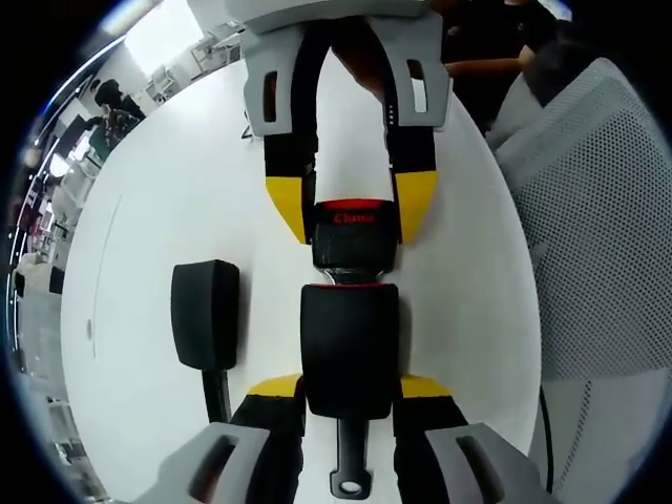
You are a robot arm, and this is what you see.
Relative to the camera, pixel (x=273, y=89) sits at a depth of 3.1 inches.
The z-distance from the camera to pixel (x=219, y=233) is 6.5 inches.
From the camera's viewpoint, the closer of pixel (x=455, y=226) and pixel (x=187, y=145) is pixel (x=455, y=226).
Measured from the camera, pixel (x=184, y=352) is 4.6 inches away.
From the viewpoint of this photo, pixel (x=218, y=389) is 4.8 inches away.
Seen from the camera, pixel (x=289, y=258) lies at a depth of 5.9 inches.
